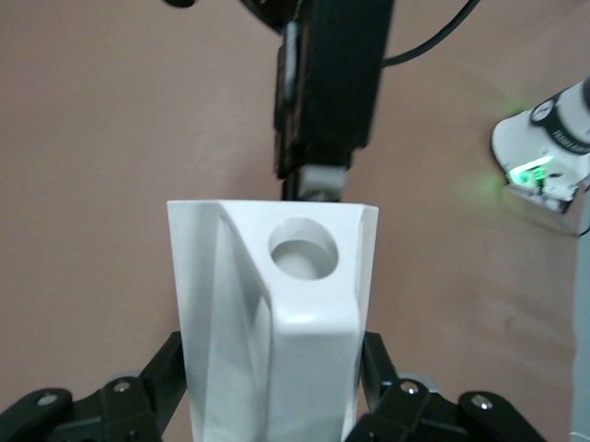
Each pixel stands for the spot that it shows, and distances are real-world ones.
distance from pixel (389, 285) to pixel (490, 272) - 0.223 metres
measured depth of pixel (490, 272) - 0.687 metres
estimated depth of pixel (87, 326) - 0.491 metres
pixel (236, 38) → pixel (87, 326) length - 0.549 metres
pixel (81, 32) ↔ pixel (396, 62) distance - 0.571 metres
